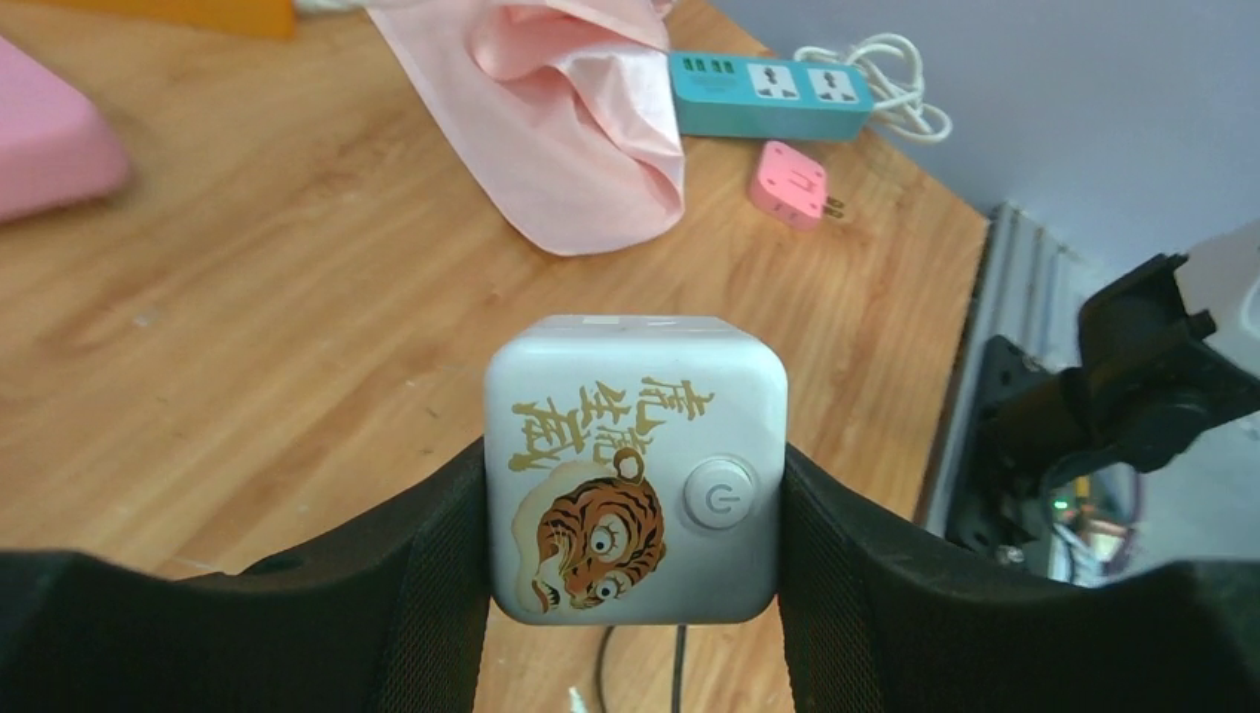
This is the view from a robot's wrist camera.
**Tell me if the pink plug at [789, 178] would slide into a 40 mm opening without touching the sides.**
No

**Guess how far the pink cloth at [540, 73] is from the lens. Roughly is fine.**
It's 404 mm away.

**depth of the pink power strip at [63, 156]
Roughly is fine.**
Roughly 236 mm.

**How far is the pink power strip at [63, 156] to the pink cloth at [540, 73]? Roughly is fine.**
Somewhere around 250 mm.

